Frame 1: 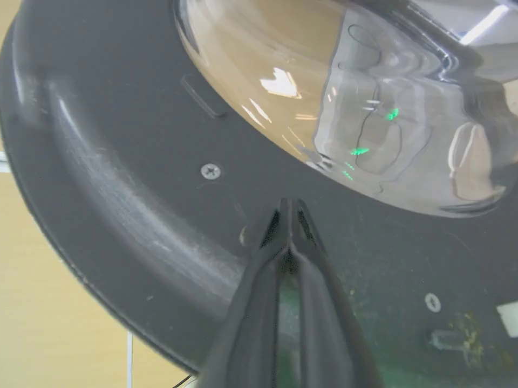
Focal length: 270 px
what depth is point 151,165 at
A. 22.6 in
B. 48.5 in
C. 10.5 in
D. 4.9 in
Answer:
D.
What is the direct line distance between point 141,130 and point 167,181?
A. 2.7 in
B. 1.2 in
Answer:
B.
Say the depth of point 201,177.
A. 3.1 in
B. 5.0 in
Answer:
B.
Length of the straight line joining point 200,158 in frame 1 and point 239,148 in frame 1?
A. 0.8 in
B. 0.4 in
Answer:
A.
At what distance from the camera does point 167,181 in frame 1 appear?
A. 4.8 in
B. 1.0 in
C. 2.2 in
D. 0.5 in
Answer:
A.
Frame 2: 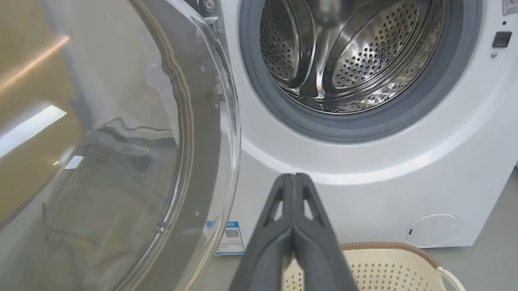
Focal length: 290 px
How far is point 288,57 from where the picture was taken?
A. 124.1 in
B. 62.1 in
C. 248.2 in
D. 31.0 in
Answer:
D.
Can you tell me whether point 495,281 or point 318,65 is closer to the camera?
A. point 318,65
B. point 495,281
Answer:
B.
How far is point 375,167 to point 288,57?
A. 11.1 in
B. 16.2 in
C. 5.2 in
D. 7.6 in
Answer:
B.
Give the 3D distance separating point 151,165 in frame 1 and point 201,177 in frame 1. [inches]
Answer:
0.9 in
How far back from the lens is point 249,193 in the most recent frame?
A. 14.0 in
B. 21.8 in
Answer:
B.
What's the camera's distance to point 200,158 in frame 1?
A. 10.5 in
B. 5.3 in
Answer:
B.
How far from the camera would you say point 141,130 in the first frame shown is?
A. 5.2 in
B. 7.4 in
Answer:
A.
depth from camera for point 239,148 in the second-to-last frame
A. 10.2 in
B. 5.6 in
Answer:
B.
